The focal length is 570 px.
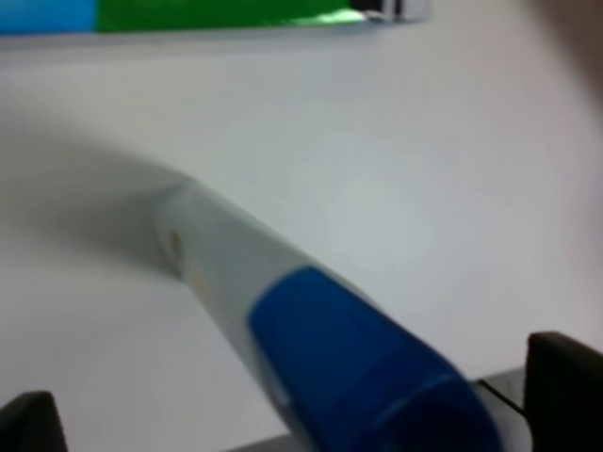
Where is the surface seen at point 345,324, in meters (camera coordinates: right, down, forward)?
(0.007, 0.018, 0.109)

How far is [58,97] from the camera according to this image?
0.214 m

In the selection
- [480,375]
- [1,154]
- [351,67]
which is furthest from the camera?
[480,375]

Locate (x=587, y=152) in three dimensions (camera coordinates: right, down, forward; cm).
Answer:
(14.9, -4.1, 30.8)

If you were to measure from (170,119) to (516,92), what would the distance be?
0.169 m

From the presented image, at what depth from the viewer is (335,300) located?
0.381ft

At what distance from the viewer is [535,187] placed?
11.88 inches

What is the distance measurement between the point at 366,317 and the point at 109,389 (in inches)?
6.88

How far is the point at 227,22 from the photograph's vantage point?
0.629 feet

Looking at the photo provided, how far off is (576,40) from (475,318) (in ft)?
0.493

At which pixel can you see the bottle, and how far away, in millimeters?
[284,321], 117 millimeters

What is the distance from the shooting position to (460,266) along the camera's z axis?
0.297 metres

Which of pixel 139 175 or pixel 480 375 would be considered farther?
pixel 480 375

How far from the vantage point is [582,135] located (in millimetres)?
304

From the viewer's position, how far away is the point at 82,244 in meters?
0.229

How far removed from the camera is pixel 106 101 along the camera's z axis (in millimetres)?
220

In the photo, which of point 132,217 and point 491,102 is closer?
point 132,217
